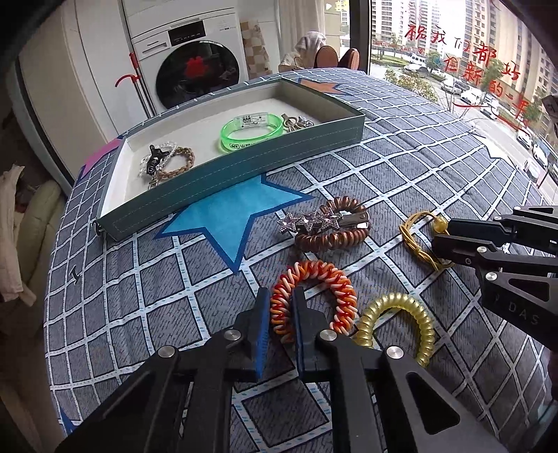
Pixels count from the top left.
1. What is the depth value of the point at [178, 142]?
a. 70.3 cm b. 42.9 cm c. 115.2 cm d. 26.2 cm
d
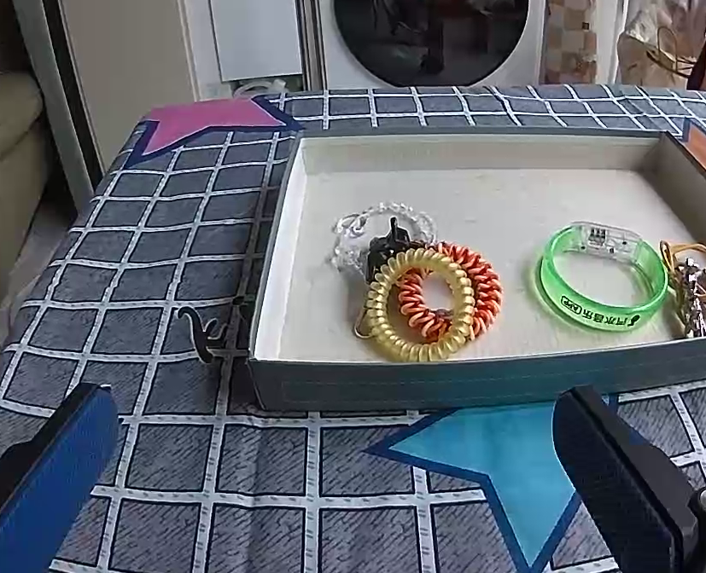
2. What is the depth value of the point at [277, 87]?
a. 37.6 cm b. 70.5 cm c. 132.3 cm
c
